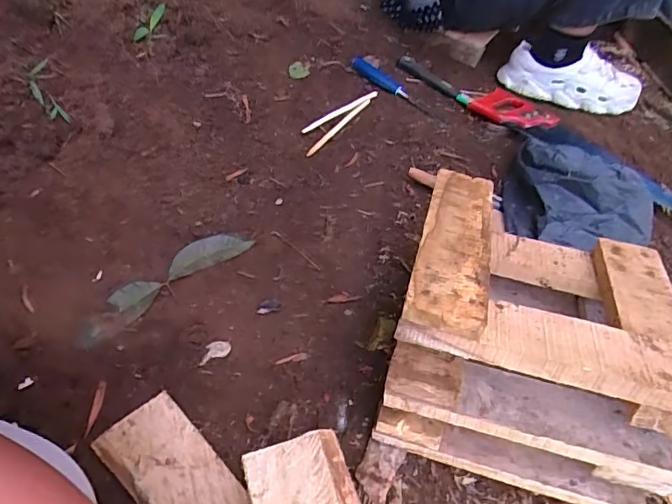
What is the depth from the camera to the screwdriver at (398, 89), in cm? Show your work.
Edge pixels: (351, 59), (443, 122)
True size across the view ≈ 20.6 cm
Size in the image = √((443 − 351)² + (122 − 59)²) = 112 px
Focal length ≈ 520 px
Distance = focal length × true size ÷ size in the image = 520 × 20.6 ÷ 112 = 95.6 cm
